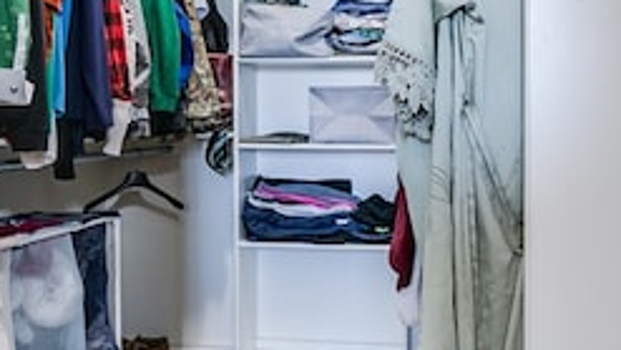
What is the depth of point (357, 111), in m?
2.803
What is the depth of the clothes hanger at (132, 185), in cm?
260.9
